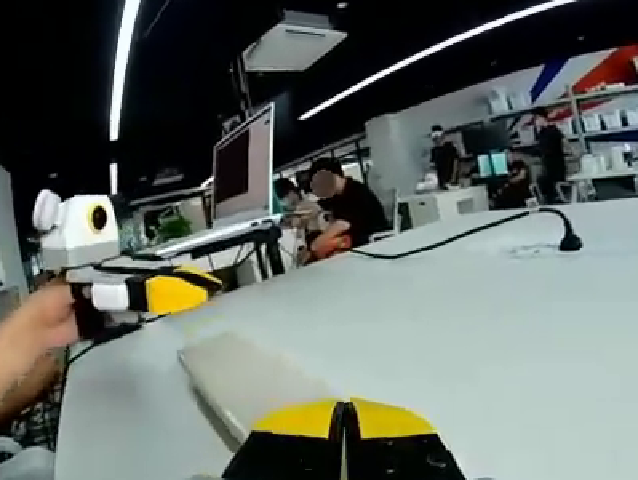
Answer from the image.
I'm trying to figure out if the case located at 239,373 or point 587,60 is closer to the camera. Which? It looks like the case located at 239,373 is nearer.
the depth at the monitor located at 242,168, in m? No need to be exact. About 0.78 meters from the camera.
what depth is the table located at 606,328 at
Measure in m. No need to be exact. The depth is 0.17 meters.
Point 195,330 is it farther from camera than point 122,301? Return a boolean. True
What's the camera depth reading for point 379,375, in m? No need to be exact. Depth: 0.22 meters.
